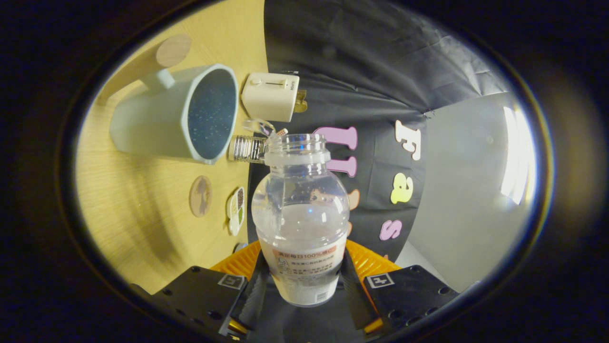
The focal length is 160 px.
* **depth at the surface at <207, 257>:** 9.0 in
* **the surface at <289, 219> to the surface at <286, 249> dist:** 0.9 in
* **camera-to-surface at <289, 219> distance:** 3.4 in
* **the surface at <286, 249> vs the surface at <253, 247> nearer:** The surface at <286, 249>
